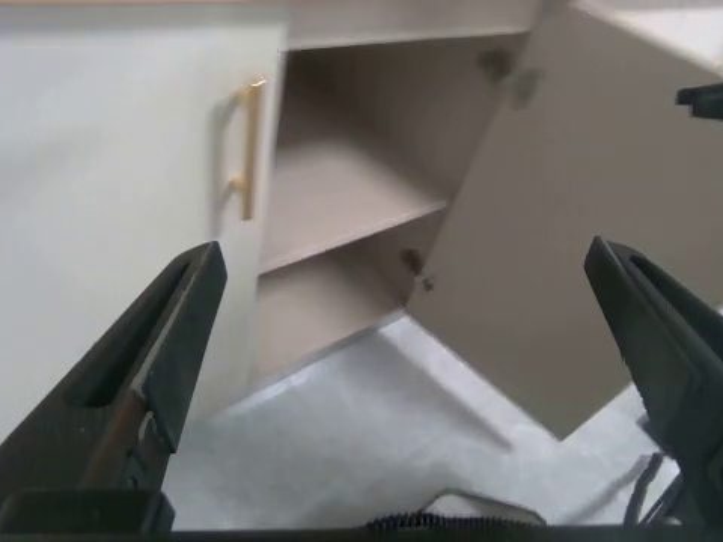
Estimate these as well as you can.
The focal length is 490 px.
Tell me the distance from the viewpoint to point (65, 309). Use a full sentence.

Measured from the camera, point (65, 309) is 0.449 meters away.

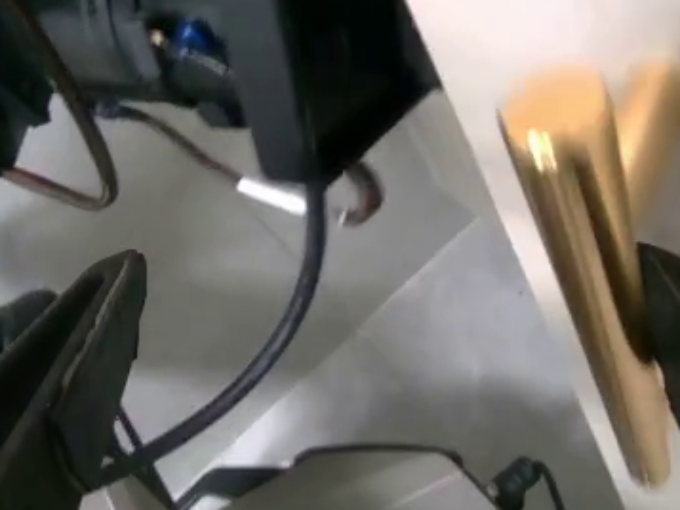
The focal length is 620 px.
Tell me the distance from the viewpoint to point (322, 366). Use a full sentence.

Measured from the camera, point (322, 366) is 0.924 meters away.

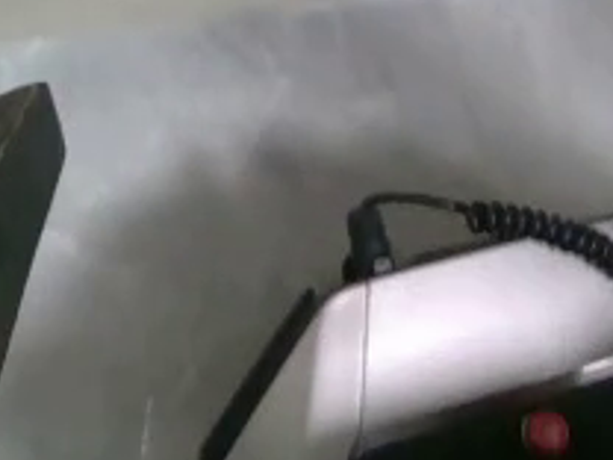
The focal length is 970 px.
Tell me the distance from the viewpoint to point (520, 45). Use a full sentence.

Measured from the camera, point (520, 45) is 0.865 meters away.

